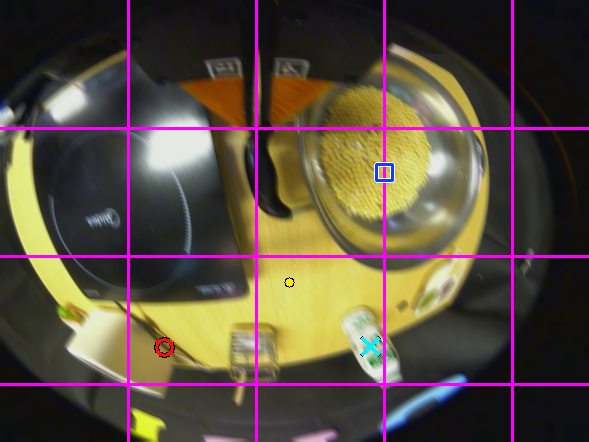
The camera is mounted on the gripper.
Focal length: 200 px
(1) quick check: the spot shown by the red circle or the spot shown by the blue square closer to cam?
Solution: The spot shown by the blue square.
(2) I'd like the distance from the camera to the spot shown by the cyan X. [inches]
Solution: 9.2 in.
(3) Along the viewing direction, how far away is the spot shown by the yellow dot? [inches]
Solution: 10.2 in.
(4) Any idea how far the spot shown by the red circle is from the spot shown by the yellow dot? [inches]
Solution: 13.7 in.
